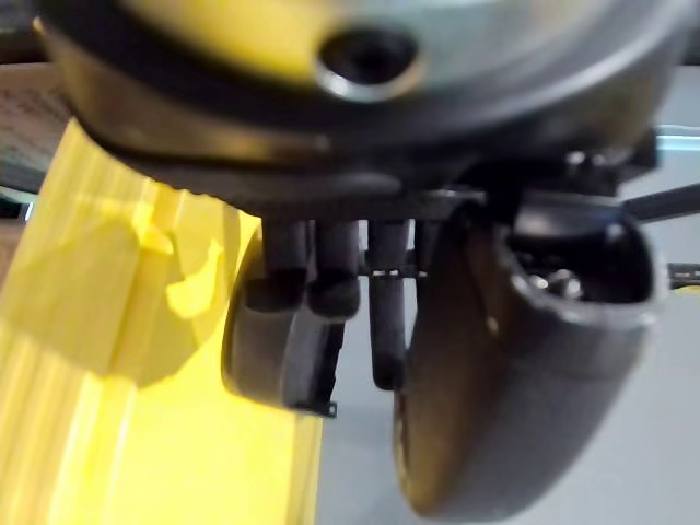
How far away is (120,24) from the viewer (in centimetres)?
3.9

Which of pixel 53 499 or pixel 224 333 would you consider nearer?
pixel 53 499

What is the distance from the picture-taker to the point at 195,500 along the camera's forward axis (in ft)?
0.53

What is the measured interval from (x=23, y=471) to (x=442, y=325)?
124mm

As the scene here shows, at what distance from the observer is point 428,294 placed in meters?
0.07

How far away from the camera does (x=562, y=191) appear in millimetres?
53

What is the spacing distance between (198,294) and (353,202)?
11.7 cm

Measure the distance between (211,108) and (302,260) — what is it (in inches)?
3.15

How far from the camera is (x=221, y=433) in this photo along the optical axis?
0.19m

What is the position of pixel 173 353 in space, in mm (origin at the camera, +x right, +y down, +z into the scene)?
(-81, 31, 139)

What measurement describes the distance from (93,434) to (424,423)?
105mm

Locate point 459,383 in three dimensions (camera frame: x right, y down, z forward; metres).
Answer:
(0.018, 0.019, 0.060)

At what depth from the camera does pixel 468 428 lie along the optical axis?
0.198 feet

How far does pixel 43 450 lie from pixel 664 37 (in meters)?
0.16

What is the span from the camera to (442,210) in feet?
0.23

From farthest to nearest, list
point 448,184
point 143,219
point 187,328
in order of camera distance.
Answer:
1. point 187,328
2. point 143,219
3. point 448,184

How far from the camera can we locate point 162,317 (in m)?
0.13

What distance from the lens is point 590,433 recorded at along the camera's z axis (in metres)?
0.05

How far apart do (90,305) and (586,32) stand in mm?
136

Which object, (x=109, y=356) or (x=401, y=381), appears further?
(x=401, y=381)

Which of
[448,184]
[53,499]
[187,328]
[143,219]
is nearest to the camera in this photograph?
[448,184]

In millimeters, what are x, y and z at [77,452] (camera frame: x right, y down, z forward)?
(-86, 52, 97)

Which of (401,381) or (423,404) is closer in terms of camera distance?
(423,404)
